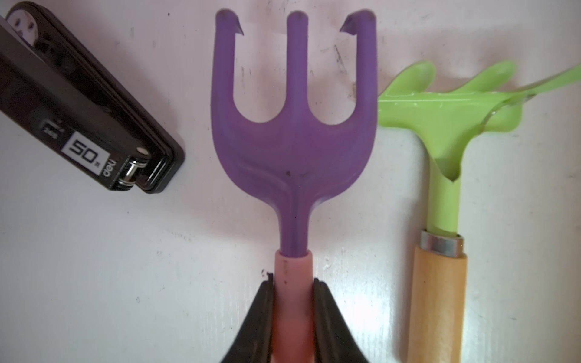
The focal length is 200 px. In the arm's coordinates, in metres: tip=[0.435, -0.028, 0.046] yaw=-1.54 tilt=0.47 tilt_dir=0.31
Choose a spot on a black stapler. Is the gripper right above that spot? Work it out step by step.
Black stapler: pixel (85, 116)
Going straight down, the gripper lands at: (291, 293)
Offset right in the image ≈ -0.105 m
Offset up in the image ≈ 0.080 m
Image right, in the arm's axes = (cos(yaw), sin(yaw)) = (cos(-1.54), sin(-1.54)) = (0.031, -1.000)
Image up, in the arm's axes = (-sin(yaw), cos(yaw)) = (1.000, 0.031)
Move = offset right × image right + offset up × image up = -0.105 × (0.031, -1.000) + 0.080 × (1.000, 0.031) = (0.077, 0.107) m
New position = tip + move = (0.435, -0.028) + (0.077, 0.107) = (0.512, 0.079) m
Distance to move = √(0.077² + 0.107²) = 0.132 m
Lined up (within 0.02 m)? 0.132 ≥ 0.02, so no
